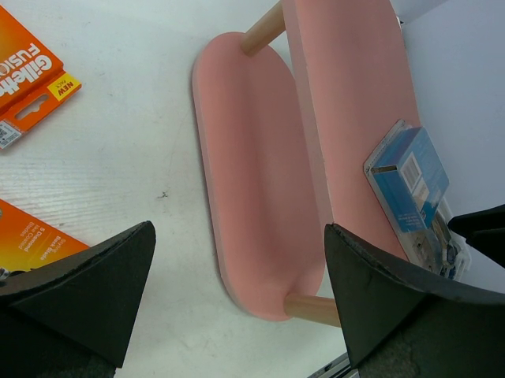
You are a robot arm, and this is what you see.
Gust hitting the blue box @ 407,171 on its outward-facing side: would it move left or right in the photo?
left

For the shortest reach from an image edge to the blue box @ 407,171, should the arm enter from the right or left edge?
right

